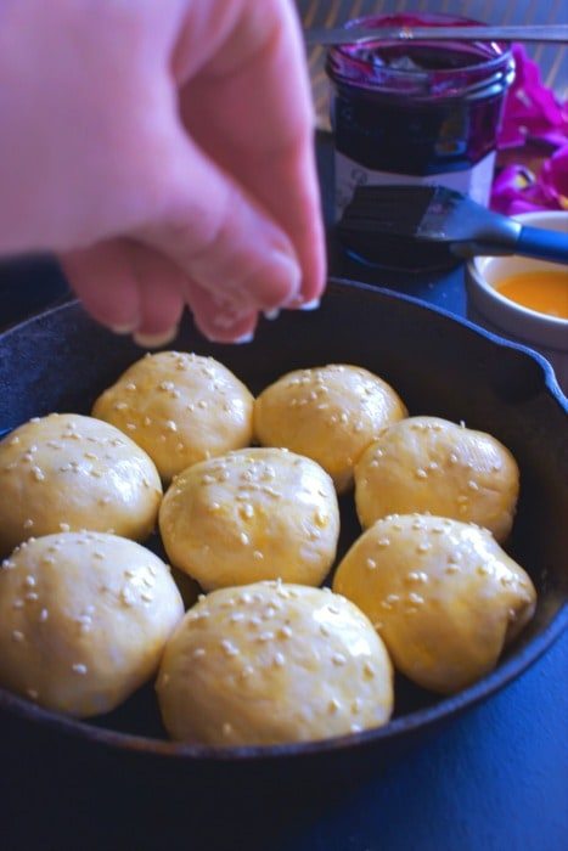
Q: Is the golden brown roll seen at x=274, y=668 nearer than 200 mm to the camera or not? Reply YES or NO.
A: NO
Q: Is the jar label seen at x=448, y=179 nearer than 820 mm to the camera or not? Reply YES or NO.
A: YES
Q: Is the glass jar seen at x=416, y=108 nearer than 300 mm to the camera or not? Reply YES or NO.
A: NO
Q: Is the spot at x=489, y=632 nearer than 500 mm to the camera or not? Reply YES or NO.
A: YES
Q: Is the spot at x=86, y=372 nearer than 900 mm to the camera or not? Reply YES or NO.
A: YES
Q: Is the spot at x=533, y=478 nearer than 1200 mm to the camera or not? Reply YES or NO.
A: YES
